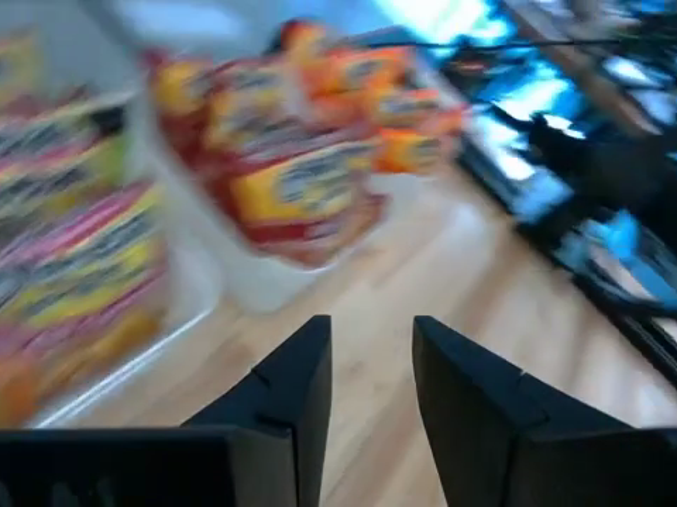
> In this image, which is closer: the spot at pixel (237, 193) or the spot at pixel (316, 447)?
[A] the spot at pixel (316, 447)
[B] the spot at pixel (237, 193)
[A] the spot at pixel (316, 447)
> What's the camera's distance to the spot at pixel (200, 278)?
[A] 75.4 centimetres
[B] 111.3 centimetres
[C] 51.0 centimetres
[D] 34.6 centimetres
[D] 34.6 centimetres
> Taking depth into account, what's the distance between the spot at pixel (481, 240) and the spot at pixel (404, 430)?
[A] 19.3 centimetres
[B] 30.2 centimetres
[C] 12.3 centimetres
[B] 30.2 centimetres
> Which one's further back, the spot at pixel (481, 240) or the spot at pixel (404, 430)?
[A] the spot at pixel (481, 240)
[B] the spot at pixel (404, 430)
[A] the spot at pixel (481, 240)
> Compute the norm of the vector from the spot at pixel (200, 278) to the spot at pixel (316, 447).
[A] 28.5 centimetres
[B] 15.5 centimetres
[A] 28.5 centimetres
